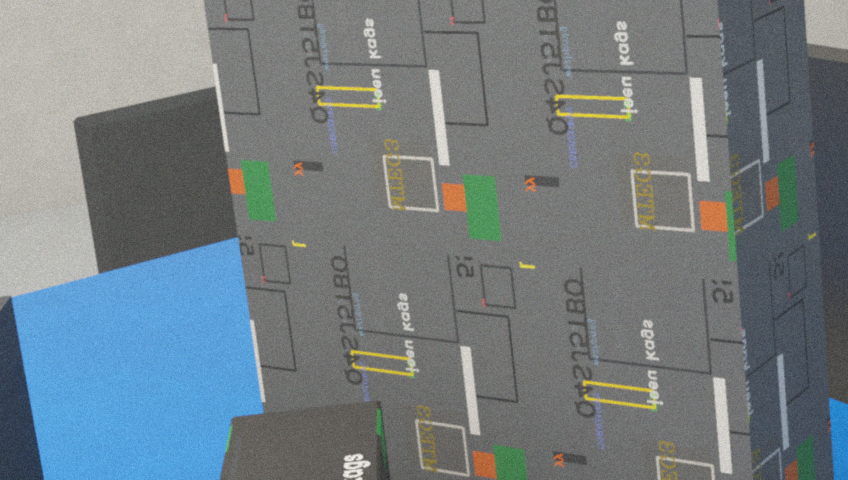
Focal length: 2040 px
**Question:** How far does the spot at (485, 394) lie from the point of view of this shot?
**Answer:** Approx. 651 millimeters

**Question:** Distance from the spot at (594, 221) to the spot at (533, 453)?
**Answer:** Approx. 85 millimeters

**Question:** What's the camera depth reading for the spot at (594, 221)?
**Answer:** Approx. 607 millimeters

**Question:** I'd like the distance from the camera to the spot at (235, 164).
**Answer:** Approx. 685 millimeters

